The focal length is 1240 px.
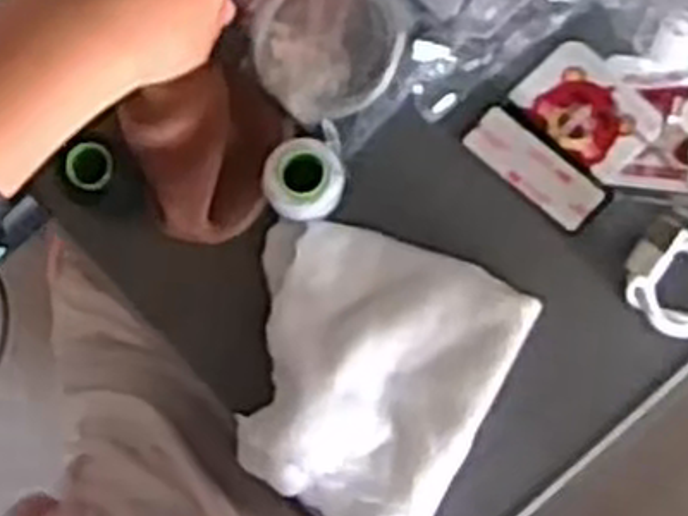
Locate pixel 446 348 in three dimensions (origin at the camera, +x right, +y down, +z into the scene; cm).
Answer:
(4.1, 3.7, 52.7)

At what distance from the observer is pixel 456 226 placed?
1.805 feet

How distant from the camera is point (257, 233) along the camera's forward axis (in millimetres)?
534

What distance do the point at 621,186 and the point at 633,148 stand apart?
0.017 metres

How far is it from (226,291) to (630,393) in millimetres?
172

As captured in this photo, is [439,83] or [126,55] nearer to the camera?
[126,55]

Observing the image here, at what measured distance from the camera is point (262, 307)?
528 millimetres

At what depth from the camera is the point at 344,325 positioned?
521 mm

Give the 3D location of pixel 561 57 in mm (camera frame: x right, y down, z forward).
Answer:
(92, -87, 565)

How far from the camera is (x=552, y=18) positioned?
1.812 feet

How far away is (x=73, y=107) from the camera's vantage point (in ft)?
1.318

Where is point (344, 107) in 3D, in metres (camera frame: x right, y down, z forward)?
(0.000, -0.062, 0.522)

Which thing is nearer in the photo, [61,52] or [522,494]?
[61,52]

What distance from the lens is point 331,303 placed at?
20.58 inches

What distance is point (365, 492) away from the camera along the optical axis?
52.5cm

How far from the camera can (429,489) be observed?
52.6 cm

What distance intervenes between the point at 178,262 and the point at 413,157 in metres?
0.112

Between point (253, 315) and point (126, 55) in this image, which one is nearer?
point (126, 55)

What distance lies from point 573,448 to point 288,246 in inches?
5.71

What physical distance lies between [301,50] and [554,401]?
180 millimetres

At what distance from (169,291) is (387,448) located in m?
0.113
